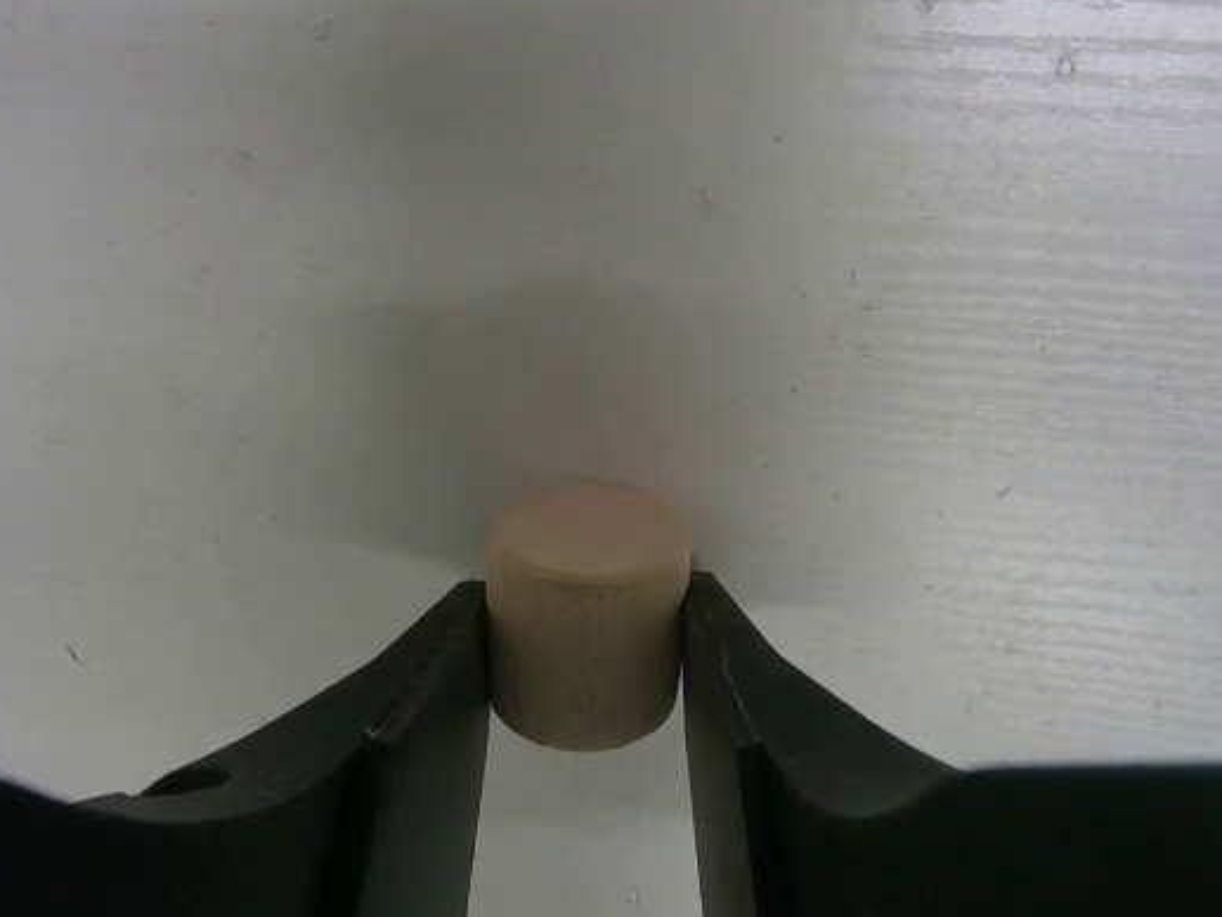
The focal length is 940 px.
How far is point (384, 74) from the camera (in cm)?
12.8
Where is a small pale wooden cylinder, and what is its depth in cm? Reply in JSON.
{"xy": [587, 610], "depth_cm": 12.6}
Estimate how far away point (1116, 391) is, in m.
0.131
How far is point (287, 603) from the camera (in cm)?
16.8
